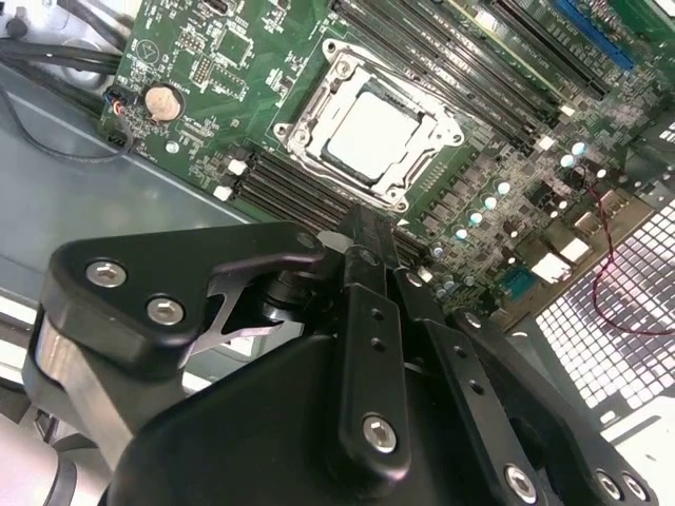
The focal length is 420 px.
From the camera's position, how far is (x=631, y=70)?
0.795ft

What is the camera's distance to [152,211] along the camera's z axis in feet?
0.779

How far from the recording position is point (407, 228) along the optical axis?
0.980ft

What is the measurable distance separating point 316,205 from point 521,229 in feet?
0.478

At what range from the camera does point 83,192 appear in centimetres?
21.7

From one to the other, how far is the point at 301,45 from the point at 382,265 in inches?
6.51

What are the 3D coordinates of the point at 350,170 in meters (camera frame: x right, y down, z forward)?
(0.009, -0.051, 0.269)

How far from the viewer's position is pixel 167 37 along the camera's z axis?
23.3 cm

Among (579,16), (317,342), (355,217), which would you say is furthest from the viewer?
(579,16)

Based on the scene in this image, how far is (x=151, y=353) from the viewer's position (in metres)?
0.067

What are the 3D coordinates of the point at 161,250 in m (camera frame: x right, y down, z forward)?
(-0.035, 0.000, 0.085)

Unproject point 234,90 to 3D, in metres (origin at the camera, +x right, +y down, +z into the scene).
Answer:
(-0.060, -0.095, 0.248)

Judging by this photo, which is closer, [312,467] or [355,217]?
[312,467]

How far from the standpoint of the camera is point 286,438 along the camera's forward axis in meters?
0.065

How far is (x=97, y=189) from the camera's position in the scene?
0.225 m

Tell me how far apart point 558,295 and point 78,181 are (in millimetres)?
305

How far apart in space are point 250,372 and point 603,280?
0.857 feet

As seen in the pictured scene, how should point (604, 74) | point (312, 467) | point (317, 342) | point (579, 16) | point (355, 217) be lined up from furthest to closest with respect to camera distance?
point (604, 74) > point (579, 16) > point (355, 217) > point (317, 342) > point (312, 467)

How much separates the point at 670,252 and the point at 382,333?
23.0 centimetres

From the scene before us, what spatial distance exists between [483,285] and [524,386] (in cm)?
23.6

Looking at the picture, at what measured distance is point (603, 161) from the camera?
27.3cm

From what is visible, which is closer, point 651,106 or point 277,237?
point 277,237

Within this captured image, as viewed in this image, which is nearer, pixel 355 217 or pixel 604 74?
pixel 355 217
